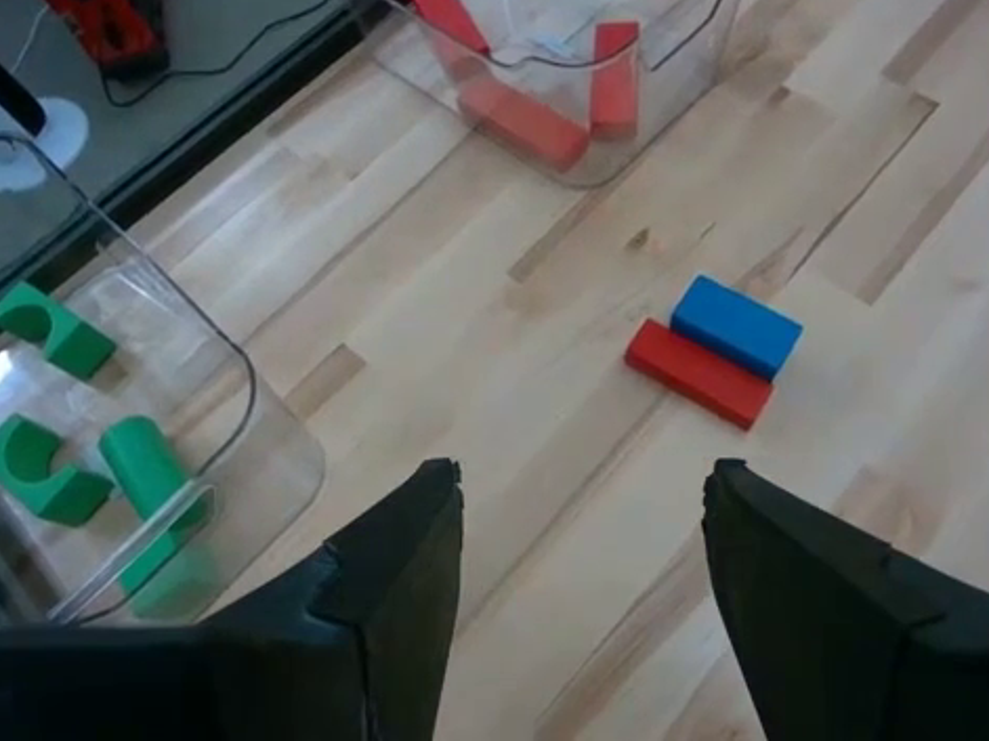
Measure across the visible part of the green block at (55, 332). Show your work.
Actual span ≈ 6.8 cm
Opposite edges: (4, 297), (99, 364)
Span in pixels = √((99 - 4)² + (364 - 297)²) = 116 px
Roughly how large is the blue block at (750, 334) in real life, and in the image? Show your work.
Actual span ≈ 6.1 cm
Opposite edges: (680, 298), (788, 355)
Span in pixels = √((788 - 680)² + (355 - 298)²) = 122 px
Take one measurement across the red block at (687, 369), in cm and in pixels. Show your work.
Actual span ≈ 7.3 cm
Opposite edges: (634, 340), (760, 408)
Span in pixels = √((760 - 634)² + (408 - 340)²) = 143 px
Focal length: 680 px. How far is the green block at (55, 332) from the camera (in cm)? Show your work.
Distance = focal length × actual span / span in pixels = 680 × 6.8 / 116 = 39.9 cm
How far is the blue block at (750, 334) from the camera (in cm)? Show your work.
Distance = focal length × actual span / span in pixels = 680 × 6.1 / 122 = 34.0 cm
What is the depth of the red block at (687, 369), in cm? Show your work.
Distance = focal length × actual span / span in pixels = 680 × 7.3 / 143 = 34.7 cm
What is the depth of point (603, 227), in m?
0.416
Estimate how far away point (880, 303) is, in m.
0.374
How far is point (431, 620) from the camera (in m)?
0.083
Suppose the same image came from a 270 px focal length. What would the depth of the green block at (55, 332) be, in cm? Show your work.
Distance = focal length × actual span / span in pixels = 270 × 6.8 / 116 = 15.8 cm
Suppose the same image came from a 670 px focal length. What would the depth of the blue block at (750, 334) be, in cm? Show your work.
Distance = focal length × actual span / span in pixels = 670 × 6.1 / 122 = 33.5 cm
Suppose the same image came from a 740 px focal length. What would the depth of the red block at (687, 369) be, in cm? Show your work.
Distance = focal length × actual span / span in pixels = 740 × 7.3 / 143 = 37.8 cm
